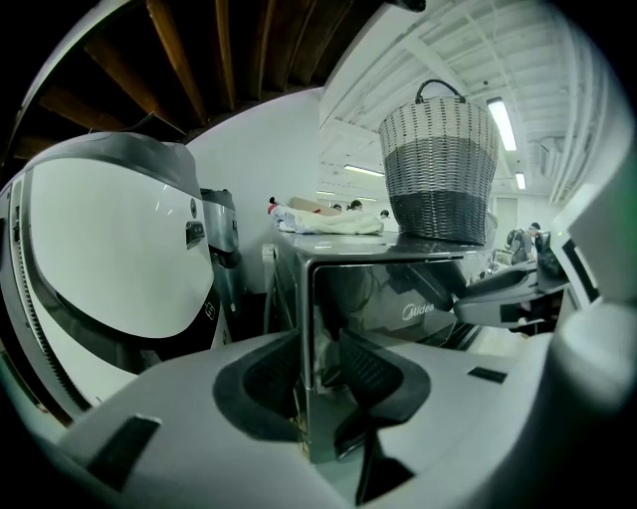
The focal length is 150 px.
Q1. whats closer to the camera pixel (216, 262) or pixel (349, 131)
A1. pixel (216, 262)

Q2. Say which is more distant from the camera: pixel (431, 323) or pixel (338, 173).
A2. pixel (338, 173)

Q3. nearer the camera? pixel (262, 159) or pixel (405, 126)
A3. pixel (405, 126)

Q4. Find the distance between pixel (261, 239) and the camera.
A4. 4.9 feet

Q5. how far apart pixel (431, 323) and pixel (216, 262)
A5. 3.3 feet

